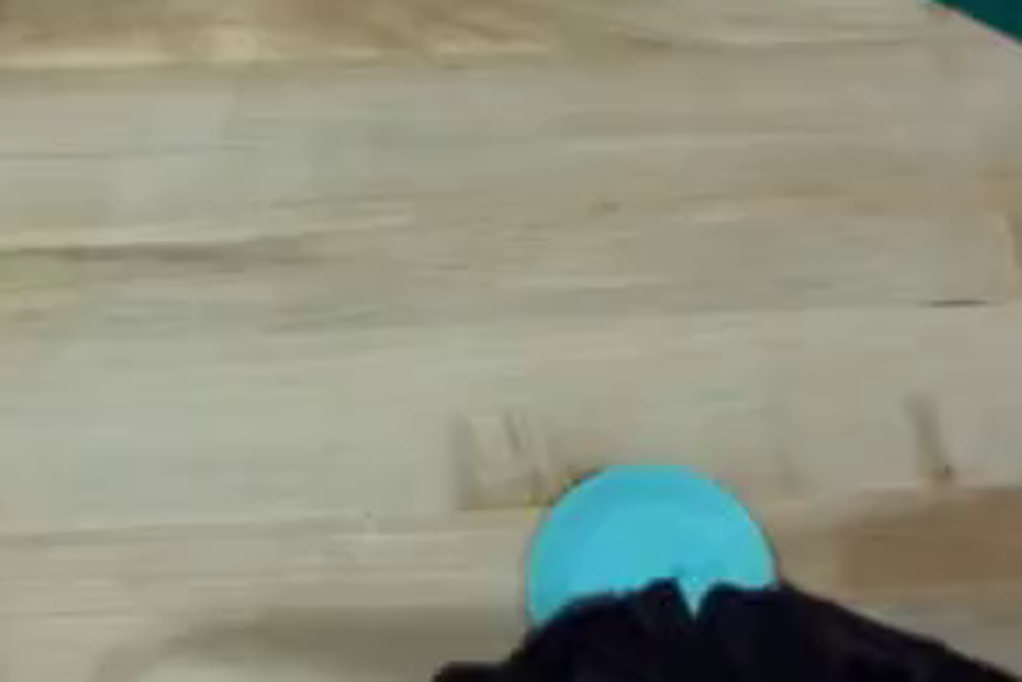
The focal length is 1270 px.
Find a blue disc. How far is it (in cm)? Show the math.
Location: (649, 526)
Endpoints: (531, 551), (757, 525)
Size in pixels = √((757 − 531)² + (551 − 525)²) = 227 px
Actual size ≈ 10.7 cm
Distance = focal length × actual size ÷ size in pixels = 1270 × 10.7 ÷ 227 = 59.9 cm
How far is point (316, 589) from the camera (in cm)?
59.5
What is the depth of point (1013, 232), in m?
0.628
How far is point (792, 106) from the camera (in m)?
0.634
